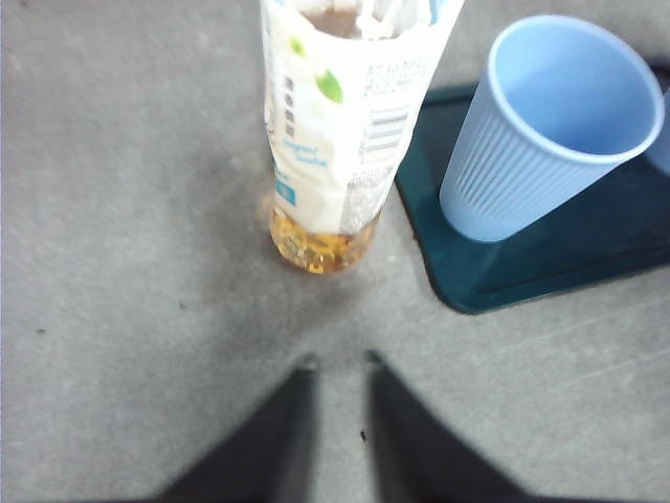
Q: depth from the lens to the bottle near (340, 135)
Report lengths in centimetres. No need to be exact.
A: It's about 17 centimetres away.
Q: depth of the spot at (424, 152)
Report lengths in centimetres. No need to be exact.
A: Maybe 33 centimetres.
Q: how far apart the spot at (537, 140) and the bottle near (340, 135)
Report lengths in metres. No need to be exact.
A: Approximately 0.09 metres.
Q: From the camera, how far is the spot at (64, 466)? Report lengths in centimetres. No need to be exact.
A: Looks like 23 centimetres.
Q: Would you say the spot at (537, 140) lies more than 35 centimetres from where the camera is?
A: no
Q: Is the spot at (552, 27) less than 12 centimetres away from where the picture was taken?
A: no
